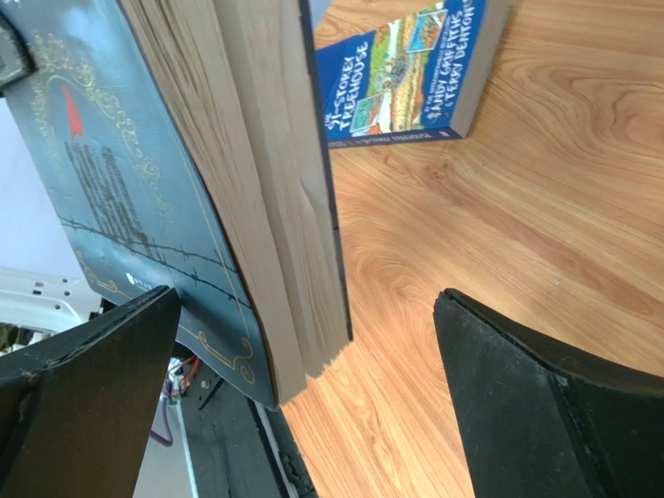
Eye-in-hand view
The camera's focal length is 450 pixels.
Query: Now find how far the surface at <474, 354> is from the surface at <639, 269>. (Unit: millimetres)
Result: 200 mm.
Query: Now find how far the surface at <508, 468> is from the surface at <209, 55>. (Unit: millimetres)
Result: 121 mm.
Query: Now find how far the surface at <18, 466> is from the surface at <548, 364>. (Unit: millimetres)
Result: 94 mm.
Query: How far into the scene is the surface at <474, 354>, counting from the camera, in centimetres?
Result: 11.5 cm.
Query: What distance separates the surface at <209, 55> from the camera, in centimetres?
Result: 11.4 cm.
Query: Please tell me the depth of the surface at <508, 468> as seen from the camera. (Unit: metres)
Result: 0.096 m.
